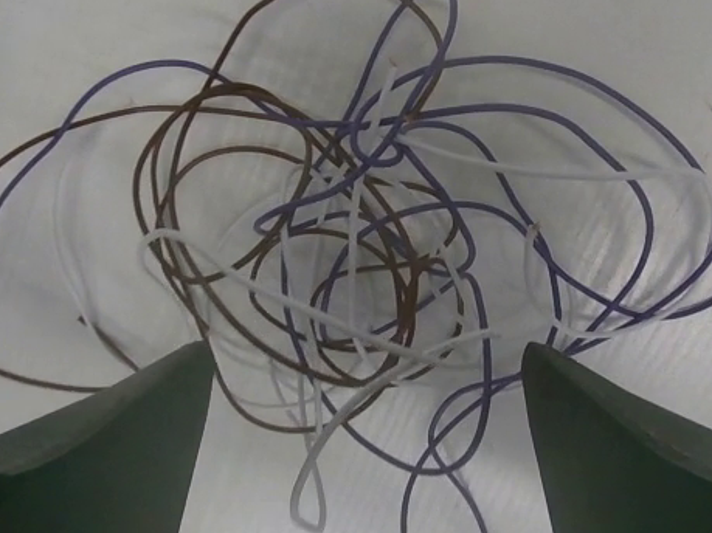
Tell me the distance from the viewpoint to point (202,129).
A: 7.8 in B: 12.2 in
A: 7.8 in

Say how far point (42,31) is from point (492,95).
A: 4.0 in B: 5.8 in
B: 5.8 in

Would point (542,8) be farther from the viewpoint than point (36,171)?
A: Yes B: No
B: No

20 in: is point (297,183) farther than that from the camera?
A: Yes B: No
B: No

